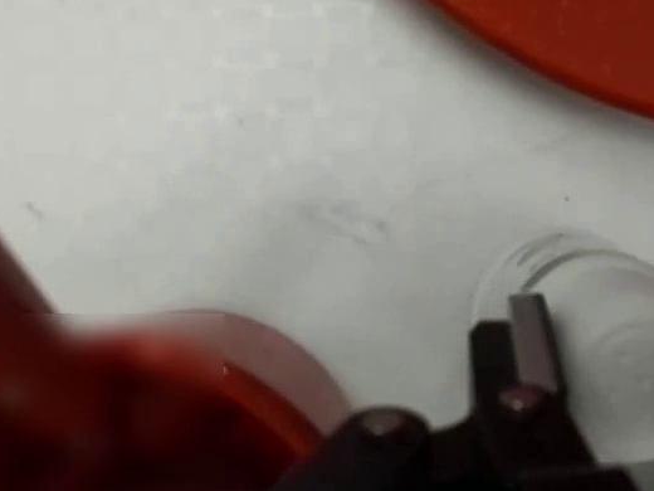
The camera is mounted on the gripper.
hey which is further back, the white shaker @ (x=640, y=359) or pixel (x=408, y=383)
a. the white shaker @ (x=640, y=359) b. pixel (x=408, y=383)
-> b
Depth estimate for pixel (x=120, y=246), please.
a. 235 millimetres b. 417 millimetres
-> a
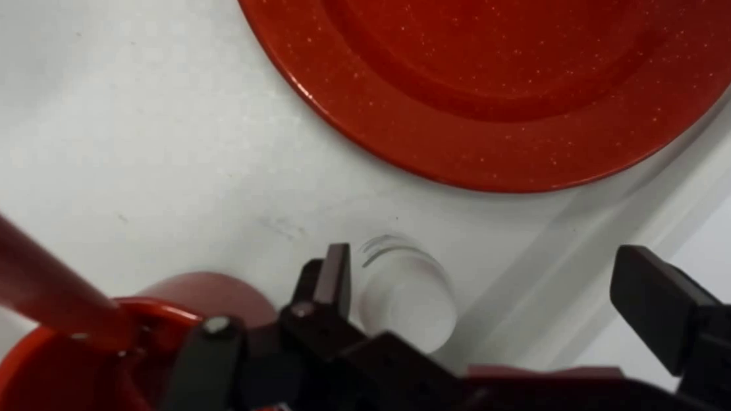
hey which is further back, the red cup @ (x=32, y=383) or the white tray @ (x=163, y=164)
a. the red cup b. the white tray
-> b
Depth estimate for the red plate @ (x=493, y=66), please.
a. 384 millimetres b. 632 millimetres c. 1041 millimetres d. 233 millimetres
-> d
